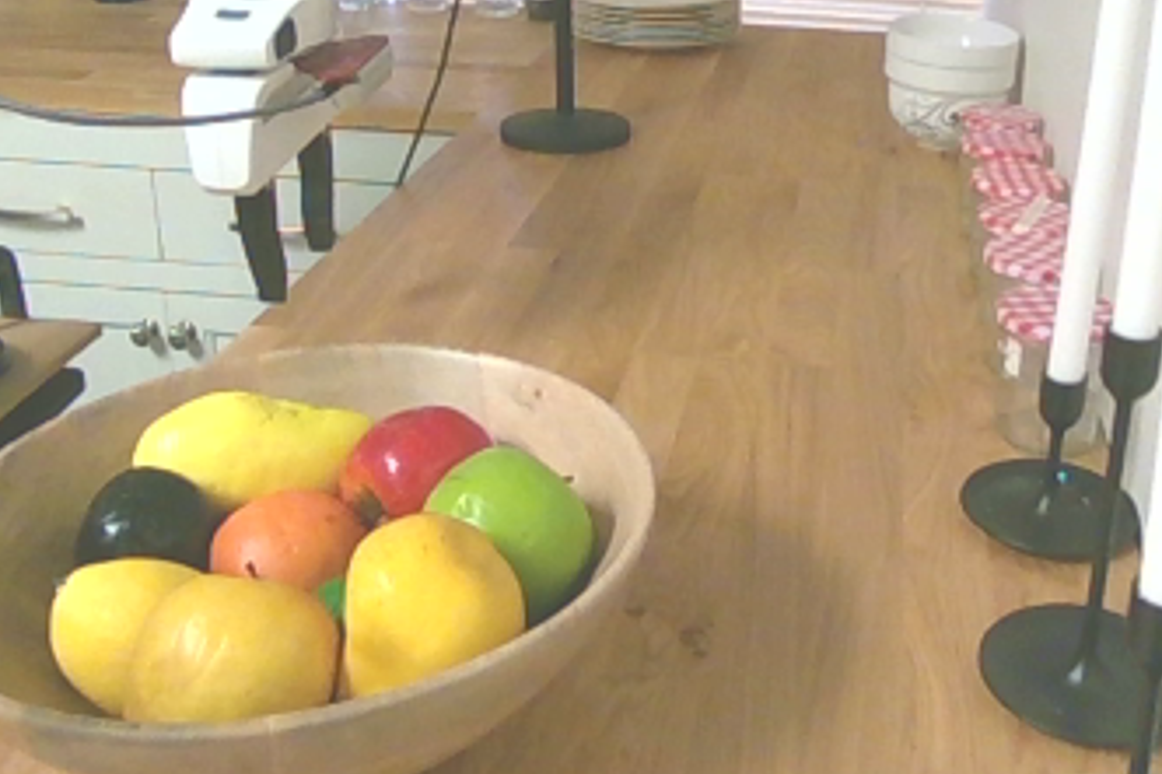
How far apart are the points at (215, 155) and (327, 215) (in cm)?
17.0
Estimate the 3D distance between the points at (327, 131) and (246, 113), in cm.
16.1
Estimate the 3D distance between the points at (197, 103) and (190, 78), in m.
0.017
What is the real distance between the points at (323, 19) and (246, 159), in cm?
11.2
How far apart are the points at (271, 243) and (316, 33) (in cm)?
14.5
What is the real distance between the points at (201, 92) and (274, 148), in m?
0.066
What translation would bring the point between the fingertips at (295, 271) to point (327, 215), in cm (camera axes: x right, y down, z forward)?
1.4, -4.0, 2.7
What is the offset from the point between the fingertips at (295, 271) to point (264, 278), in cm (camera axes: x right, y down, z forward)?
-0.3, 0.2, -5.3
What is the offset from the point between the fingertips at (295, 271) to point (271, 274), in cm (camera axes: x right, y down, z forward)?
0.2, -0.1, -5.5
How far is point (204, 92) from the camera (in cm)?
84.8
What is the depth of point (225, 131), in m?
0.849
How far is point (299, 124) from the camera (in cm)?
93.7
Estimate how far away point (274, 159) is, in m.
0.898
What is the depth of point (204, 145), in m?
0.852
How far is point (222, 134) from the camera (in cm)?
85.0
